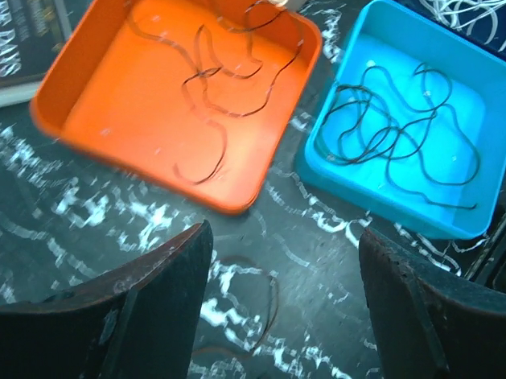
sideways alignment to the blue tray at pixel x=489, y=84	Right 0.225 meters.
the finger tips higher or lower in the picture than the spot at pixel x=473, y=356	Higher.
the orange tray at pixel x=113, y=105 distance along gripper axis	0.182 meters.
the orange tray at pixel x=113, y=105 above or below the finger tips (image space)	Above.
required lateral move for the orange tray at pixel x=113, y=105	Left.
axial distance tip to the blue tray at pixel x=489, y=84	0.250 meters.
